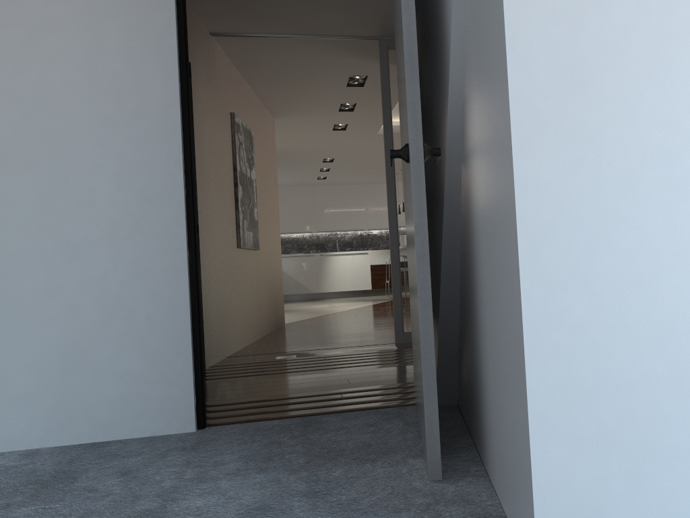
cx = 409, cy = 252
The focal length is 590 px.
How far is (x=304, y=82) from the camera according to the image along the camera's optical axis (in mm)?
5905

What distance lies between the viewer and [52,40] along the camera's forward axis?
234 cm

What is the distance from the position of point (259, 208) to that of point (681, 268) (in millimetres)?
5339

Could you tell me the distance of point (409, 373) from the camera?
3420mm

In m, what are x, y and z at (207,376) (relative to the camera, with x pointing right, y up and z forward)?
(-1.27, -0.77, 3.71)

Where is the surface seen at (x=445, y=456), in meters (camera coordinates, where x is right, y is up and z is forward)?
(0.11, -0.66, 1.91)

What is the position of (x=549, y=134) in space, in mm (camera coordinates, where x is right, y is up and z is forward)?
(267, 227, 1137)

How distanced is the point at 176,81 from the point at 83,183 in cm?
55

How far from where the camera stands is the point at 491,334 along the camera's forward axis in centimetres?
152

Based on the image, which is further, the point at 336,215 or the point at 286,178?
the point at 336,215

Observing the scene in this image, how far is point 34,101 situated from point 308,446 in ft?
5.60

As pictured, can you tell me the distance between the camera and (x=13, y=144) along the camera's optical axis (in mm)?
2302

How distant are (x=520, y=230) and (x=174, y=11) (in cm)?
200

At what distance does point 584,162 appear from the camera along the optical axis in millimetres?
1140

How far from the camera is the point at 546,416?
3.69 feet

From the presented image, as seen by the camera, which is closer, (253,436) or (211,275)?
(253,436)

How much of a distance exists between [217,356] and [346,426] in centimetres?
226

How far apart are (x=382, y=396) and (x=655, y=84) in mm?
2078

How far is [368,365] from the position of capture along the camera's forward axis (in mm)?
3784

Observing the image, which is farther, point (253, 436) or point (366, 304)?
point (366, 304)

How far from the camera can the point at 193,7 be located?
413 cm

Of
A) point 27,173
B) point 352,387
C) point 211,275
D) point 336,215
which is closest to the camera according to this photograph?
point 27,173

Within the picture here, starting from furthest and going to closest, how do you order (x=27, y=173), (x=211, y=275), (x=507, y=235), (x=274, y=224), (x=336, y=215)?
(x=336, y=215)
(x=274, y=224)
(x=211, y=275)
(x=27, y=173)
(x=507, y=235)
